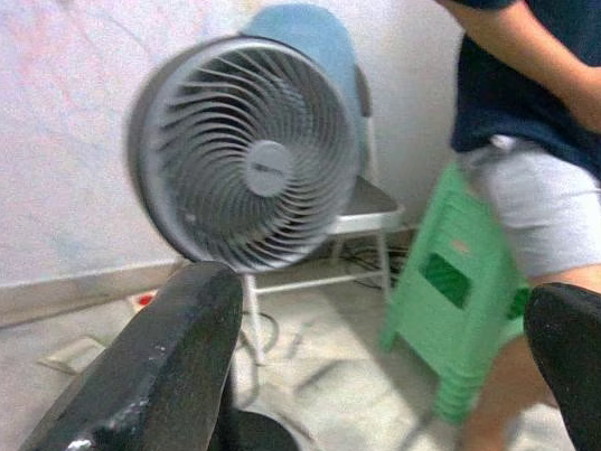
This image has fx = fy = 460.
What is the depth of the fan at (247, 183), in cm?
48.5
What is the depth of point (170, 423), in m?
0.07
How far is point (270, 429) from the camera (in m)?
0.94
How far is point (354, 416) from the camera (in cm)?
103.0
